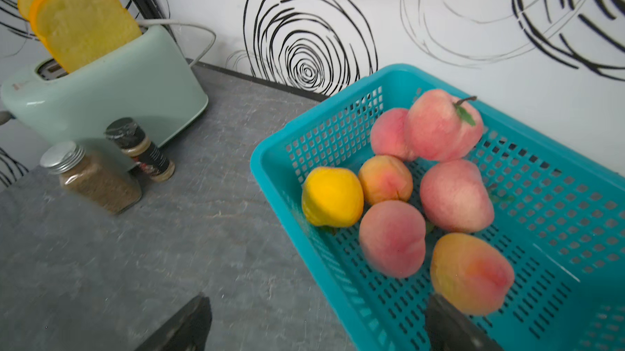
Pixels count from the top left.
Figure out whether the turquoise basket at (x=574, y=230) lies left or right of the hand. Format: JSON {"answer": "right"}
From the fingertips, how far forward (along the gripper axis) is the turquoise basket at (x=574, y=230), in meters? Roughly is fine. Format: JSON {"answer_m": 0.12}
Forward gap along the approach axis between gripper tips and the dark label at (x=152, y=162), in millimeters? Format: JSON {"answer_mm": 256}
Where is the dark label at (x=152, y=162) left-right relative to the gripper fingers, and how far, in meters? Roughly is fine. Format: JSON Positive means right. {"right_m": -0.26}
